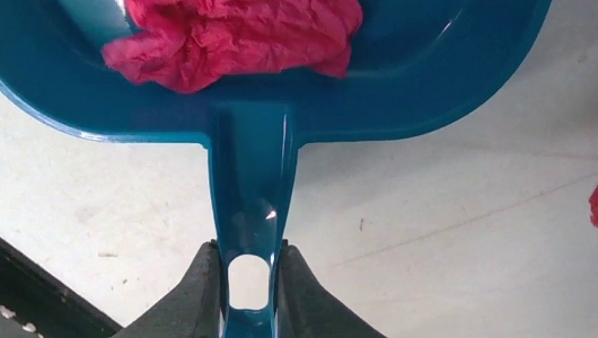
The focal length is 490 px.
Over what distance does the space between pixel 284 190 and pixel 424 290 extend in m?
0.12

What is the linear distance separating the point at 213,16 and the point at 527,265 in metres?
0.17

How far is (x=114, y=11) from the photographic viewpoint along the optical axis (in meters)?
0.12

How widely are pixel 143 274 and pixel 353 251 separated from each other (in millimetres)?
83

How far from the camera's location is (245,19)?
11.6 cm

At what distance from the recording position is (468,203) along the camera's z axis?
0.606 ft

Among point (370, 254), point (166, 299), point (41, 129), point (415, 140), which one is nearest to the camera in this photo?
point (166, 299)

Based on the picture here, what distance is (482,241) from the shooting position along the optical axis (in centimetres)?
20.1

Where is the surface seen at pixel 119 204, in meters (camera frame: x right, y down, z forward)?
(-0.061, 0.012, 0.159)

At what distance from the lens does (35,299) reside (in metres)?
0.19

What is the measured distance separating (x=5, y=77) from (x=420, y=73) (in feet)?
0.32

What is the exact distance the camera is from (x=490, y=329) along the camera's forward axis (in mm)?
252

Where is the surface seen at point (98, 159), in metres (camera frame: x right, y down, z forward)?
(-0.062, -0.003, 0.146)

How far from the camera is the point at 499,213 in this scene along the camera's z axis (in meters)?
0.19

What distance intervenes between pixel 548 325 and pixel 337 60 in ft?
0.68

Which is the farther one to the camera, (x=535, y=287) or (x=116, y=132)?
(x=535, y=287)

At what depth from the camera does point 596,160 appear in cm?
18.0

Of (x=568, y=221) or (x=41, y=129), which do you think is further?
(x=568, y=221)

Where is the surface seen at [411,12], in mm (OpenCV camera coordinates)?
(28, -39, 128)

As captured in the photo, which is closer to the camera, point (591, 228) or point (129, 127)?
point (129, 127)

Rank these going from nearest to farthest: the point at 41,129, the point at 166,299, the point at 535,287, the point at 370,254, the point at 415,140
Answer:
the point at 166,299 < the point at 41,129 < the point at 415,140 < the point at 370,254 < the point at 535,287

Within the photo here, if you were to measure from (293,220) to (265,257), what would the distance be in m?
0.04

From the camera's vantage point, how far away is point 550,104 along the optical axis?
0.16 metres
